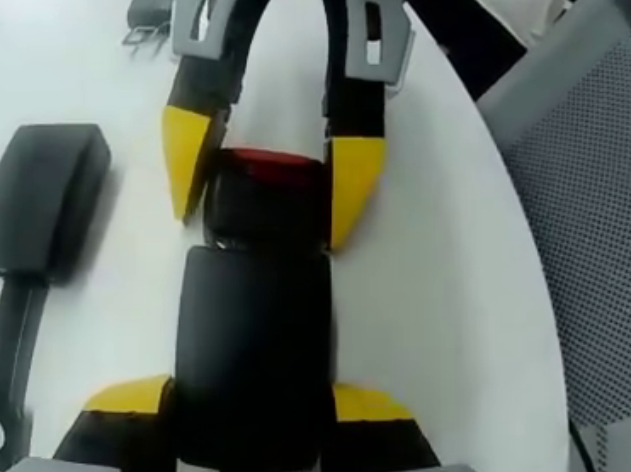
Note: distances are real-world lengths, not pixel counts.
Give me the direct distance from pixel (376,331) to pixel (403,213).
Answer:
67 millimeters
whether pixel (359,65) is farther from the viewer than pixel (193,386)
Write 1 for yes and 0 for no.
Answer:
1
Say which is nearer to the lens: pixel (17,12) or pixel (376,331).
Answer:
pixel (376,331)
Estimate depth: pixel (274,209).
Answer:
145 millimeters
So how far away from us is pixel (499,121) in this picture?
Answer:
271 millimeters
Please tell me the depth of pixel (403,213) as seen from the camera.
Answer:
188 millimeters
